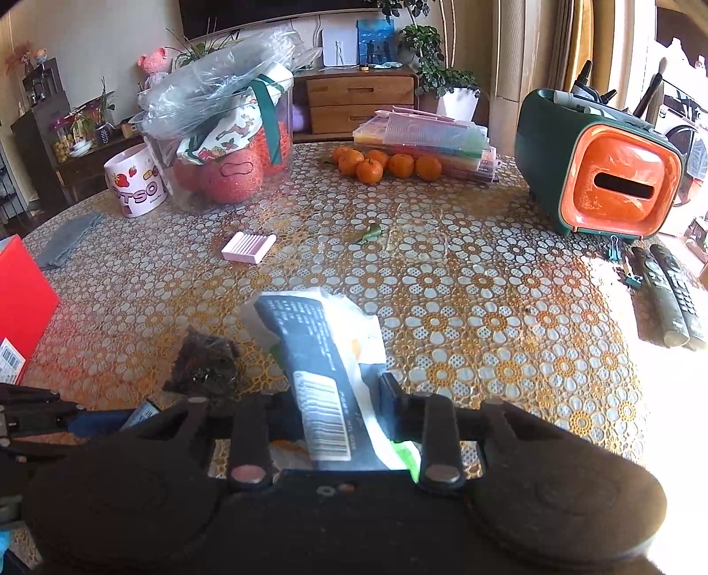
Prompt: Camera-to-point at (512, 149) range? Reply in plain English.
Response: Roughly 136.7 cm from the viewpoint.

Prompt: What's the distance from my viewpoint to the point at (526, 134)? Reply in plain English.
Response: Maybe 31.8 cm.

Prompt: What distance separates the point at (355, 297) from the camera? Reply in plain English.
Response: It's about 26.8 cm away.

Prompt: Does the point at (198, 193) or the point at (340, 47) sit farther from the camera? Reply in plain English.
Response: The point at (340, 47).

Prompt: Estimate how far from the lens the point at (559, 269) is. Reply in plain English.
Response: Depth: 27.8 cm.

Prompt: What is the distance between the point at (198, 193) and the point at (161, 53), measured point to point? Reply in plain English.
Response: 188.9 cm

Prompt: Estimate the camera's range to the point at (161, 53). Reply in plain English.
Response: The camera is 133.9 cm from the point at (161, 53).

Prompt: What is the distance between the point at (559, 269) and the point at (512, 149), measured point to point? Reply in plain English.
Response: approx 144.3 cm

